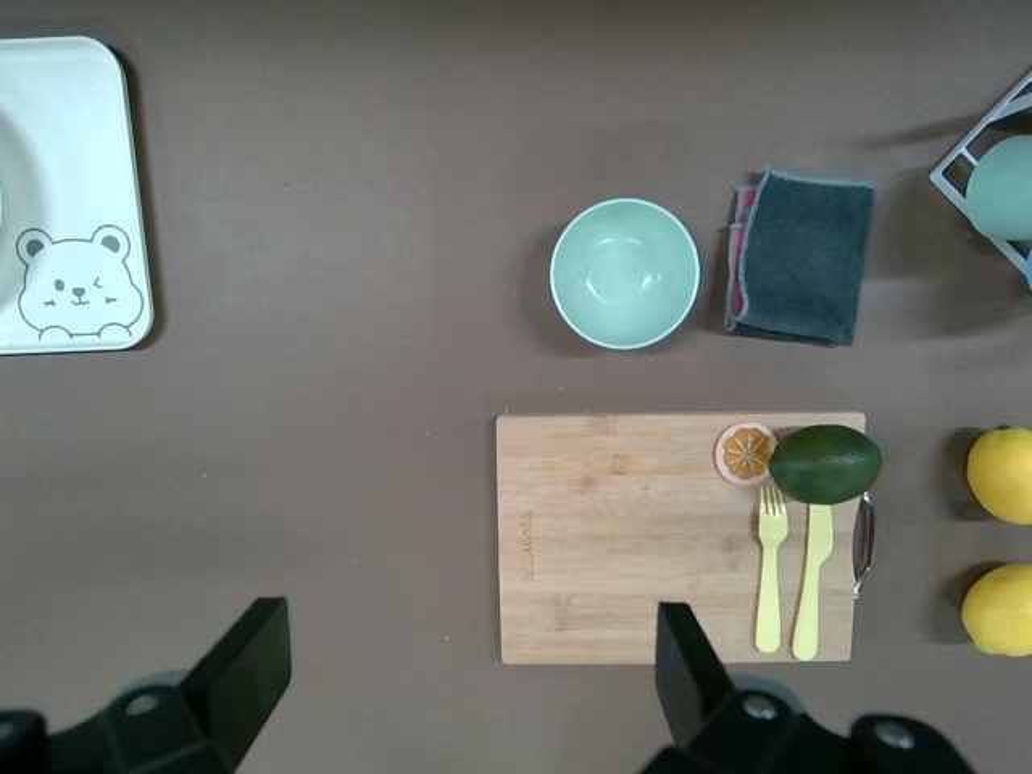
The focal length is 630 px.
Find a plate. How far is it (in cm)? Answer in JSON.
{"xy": [73, 249], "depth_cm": 56.4}
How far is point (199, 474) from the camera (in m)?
0.59
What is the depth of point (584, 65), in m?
0.54
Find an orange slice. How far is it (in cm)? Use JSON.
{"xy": [744, 450], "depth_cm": 55.4}
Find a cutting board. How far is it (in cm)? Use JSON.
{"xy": [621, 520], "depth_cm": 57.1}
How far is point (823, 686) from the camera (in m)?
0.60
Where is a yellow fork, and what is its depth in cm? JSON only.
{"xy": [771, 532], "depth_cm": 55.8}
